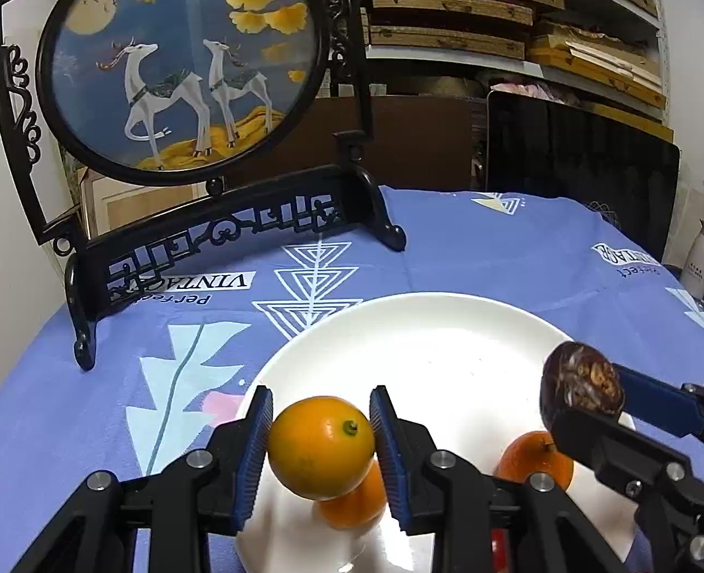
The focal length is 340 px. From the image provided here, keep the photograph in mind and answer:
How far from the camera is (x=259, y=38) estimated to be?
267mm

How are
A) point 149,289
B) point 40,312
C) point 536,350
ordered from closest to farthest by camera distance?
point 536,350 < point 149,289 < point 40,312

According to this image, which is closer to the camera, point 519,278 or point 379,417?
point 379,417

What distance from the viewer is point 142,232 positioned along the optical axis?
0.976 ft

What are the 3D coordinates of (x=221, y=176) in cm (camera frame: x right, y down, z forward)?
(-13.3, -11.7, 32.0)

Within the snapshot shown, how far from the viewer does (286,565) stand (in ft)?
0.379

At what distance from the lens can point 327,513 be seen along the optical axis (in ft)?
0.439

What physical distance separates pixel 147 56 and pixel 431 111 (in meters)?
0.913

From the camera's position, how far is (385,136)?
994mm

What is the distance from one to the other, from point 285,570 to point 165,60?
1.304ft

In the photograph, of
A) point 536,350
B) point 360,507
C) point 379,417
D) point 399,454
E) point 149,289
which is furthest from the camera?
point 149,289

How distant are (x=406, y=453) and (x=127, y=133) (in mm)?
340

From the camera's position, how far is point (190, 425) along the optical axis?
0.662 ft

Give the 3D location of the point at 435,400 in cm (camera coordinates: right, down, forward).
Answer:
(5.8, 7.5, 21.3)

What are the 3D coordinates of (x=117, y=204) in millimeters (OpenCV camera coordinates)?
(-858, -327, 1006)

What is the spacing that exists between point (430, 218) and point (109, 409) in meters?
0.447

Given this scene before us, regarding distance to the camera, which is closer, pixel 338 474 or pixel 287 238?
pixel 338 474

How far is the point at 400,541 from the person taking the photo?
0.451ft

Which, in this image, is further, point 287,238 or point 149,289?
point 287,238

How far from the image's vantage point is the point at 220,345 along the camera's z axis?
270 mm

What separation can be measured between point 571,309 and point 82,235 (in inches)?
19.79

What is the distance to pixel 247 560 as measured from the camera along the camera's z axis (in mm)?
106

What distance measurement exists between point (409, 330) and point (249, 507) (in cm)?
19.8
